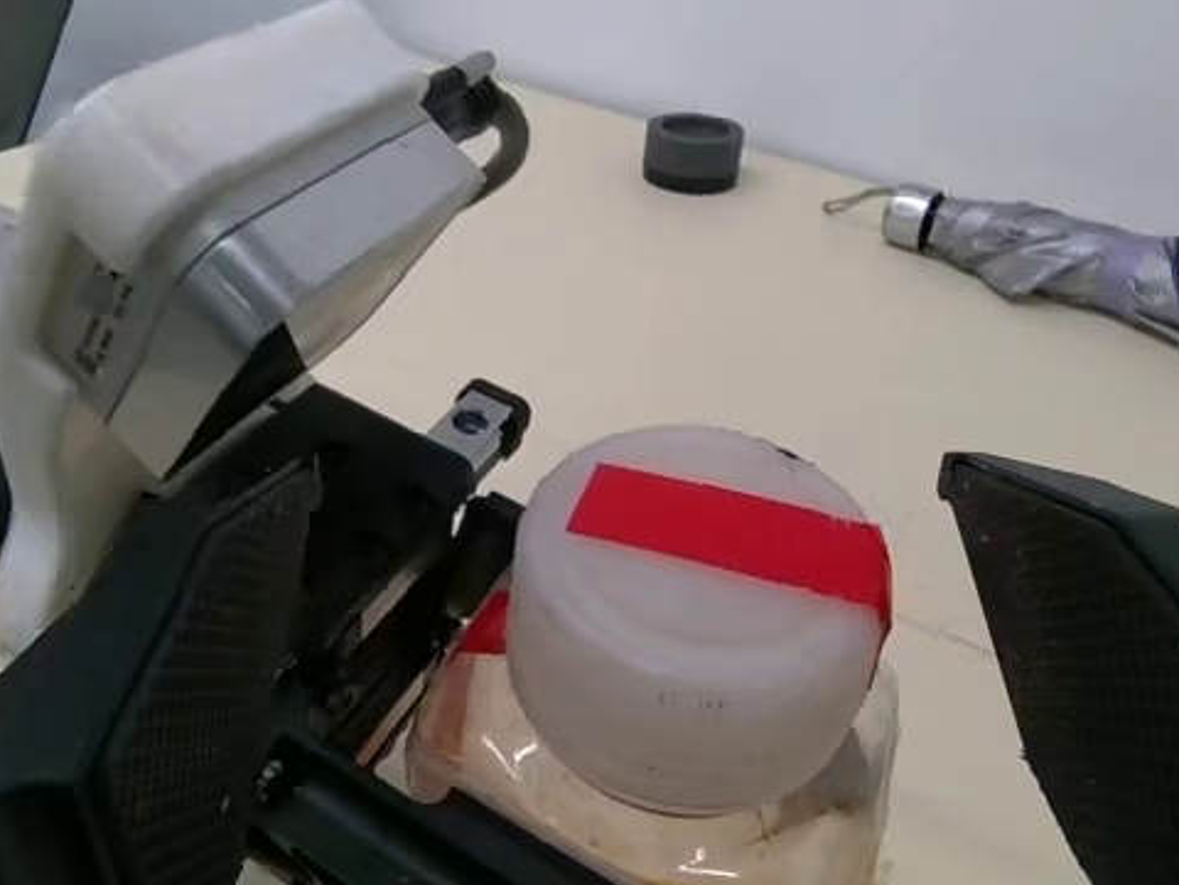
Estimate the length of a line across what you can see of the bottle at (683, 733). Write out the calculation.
Real span ≈ 5.3 cm
Endpoints: (606, 872), (827, 477)
Span in the image = √((827 - 606)² + (872 - 477)²) = 453 px
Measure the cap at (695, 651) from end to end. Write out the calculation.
Real span ≈ 4.3 cm
Endpoints: (679, 813), (717, 431)
Span in the image = √((717 - 679)² + (813 - 431)²) = 384 px
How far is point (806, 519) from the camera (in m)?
0.106
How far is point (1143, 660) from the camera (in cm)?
7.1
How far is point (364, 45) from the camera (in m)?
0.118
